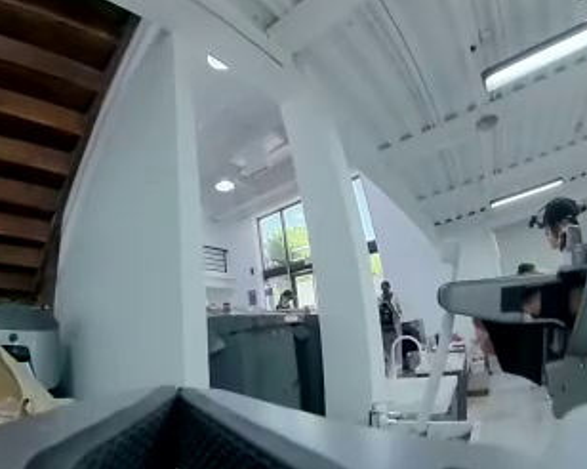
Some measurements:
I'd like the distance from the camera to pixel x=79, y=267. 1.41 m.
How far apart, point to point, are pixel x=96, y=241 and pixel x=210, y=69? 2.19 m.
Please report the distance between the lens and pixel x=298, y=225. 5.61 m.
